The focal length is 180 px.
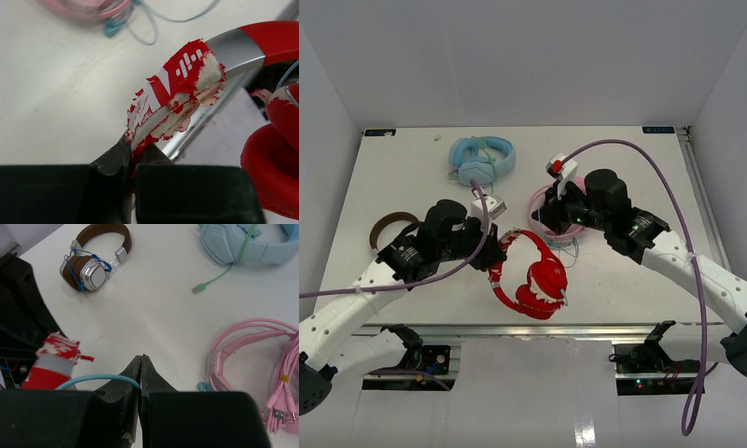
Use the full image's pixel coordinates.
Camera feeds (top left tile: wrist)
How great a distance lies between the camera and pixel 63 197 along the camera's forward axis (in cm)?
3.2

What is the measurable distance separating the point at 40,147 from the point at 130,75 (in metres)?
0.189

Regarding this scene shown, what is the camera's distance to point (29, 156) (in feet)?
0.921

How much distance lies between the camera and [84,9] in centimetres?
27.2

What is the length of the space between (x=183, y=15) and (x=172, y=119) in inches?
14.10

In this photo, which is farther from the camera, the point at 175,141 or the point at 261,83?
the point at 261,83

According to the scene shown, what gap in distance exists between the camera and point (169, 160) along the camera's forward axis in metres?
0.087

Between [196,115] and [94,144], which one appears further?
[196,115]

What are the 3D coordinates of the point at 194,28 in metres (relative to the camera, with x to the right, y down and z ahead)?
(0.099, -0.177, 0.376)

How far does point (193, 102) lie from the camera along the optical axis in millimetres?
75

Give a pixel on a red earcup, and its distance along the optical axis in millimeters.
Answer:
(273, 163), 142 millimeters

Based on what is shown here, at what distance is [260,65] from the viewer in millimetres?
66

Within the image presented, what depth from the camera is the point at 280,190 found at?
13.2 centimetres

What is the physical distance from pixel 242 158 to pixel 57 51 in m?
0.299

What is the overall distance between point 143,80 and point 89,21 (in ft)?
0.446

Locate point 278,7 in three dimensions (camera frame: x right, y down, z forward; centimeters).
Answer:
(33.3, -26.6, 45.5)

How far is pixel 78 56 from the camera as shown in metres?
0.305

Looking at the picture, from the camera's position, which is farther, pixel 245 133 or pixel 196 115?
pixel 245 133
